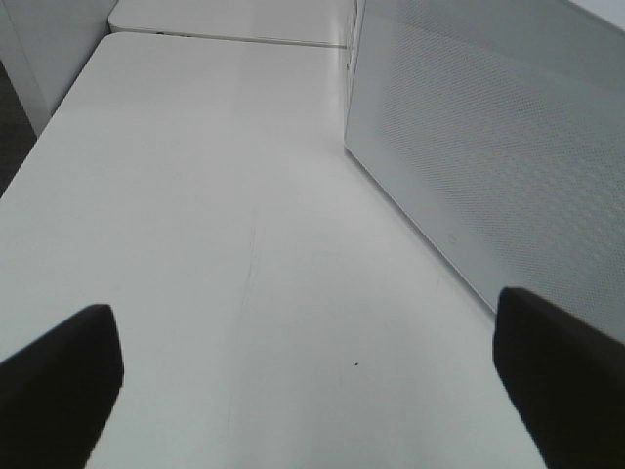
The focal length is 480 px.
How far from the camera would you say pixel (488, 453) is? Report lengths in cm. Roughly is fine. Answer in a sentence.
Pixel (488, 453) appears at a camera distance of 32 centimetres.

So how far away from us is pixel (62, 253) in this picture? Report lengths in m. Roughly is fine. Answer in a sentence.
Along the camera's viewing axis, pixel (62, 253) is 0.42 metres out.

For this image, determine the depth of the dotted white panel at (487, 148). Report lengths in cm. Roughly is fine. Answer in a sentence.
The distance between the lens and the dotted white panel at (487, 148) is 35 centimetres.

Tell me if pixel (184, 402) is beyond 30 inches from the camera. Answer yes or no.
no

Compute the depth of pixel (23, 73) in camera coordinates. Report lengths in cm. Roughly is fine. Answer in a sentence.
The distance from the camera to pixel (23, 73) is 53 centimetres.

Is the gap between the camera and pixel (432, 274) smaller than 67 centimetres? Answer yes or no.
yes

